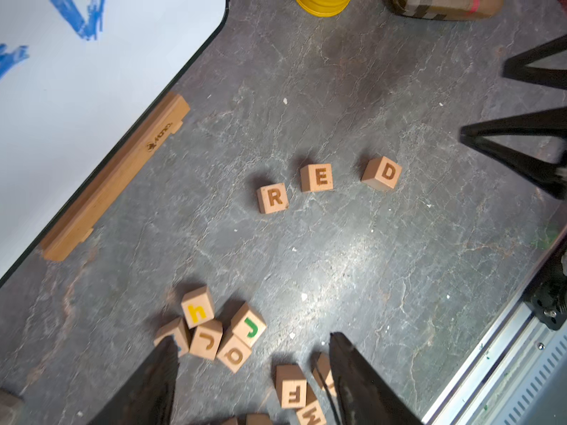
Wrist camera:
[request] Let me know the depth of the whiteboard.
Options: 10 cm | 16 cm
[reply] 16 cm
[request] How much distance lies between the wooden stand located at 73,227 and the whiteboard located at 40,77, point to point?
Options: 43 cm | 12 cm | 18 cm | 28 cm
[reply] 12 cm
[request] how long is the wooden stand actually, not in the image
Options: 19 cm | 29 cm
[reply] 19 cm
